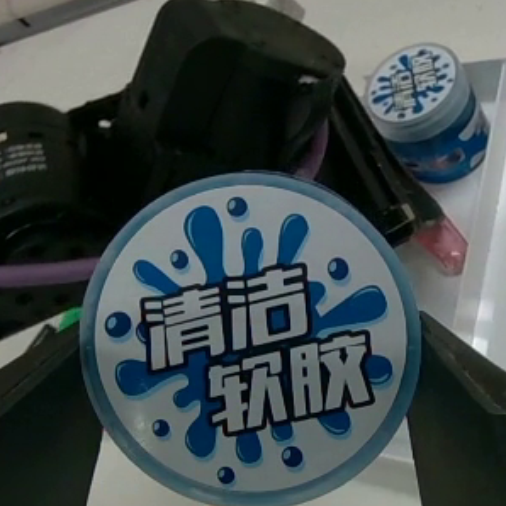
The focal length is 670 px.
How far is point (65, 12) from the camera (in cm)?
89.3
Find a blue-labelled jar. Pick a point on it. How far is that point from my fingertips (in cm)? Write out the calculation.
Where the fingertips would meet: pixel (256, 328), depth ≈ 14.9 cm
Blue-labelled jar: pixel (421, 104), depth ≈ 40.3 cm
Forward = object depth - fingertip depth = 40.3 - 14.9 = 25.4 cm
Right of the fingertips ≈ 9.0 cm
Down from the fingertips ≈ -10.1 cm
Straight-line distance = √(forward² + right² + down²) = √(25.4² + 9.0² + (-10.1)²) = 28.8 cm
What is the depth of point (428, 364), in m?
0.12
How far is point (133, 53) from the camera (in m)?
0.75
